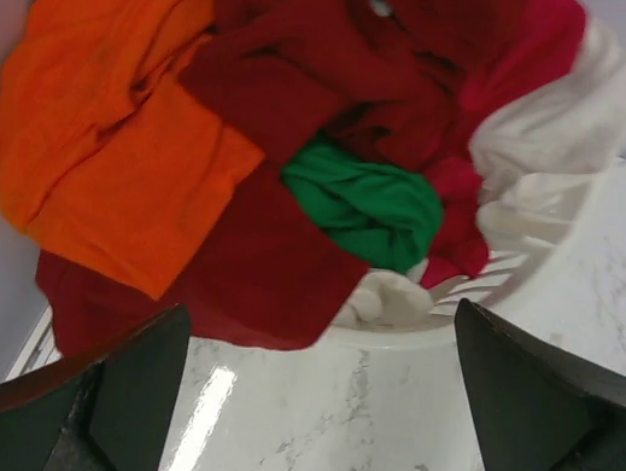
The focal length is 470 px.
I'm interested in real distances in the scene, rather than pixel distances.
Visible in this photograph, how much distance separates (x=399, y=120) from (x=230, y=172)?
0.127 metres

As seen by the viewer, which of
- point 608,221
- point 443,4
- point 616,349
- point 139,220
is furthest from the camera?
point 608,221

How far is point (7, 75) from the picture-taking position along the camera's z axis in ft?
1.005

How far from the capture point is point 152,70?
0.302 m

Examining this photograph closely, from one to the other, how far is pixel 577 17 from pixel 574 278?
256 mm

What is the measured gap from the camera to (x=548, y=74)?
38.2 centimetres

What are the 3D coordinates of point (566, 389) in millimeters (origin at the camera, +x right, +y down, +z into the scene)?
(44, 27, 79)

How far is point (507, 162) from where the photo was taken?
385 millimetres

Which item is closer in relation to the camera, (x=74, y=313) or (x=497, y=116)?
(x=74, y=313)

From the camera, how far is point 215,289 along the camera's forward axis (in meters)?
0.295

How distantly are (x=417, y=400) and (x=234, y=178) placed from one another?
28.2 cm

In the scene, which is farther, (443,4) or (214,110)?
(443,4)

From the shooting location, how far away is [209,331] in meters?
0.334

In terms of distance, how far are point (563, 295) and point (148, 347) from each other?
0.475m

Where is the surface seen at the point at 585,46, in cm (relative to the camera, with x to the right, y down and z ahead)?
(21.4, -14.8, 36.8)

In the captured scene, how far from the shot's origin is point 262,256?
11.90 inches

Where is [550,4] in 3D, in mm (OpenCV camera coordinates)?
(185, -180, 367)

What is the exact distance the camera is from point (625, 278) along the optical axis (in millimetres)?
489

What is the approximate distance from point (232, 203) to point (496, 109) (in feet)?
0.800

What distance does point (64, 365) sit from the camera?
0.313 feet

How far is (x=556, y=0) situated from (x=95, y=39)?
1.109 feet

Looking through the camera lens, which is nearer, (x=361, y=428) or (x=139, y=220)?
(x=139, y=220)

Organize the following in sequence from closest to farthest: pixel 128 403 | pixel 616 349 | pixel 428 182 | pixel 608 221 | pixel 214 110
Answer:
pixel 128 403 < pixel 214 110 < pixel 428 182 < pixel 616 349 < pixel 608 221
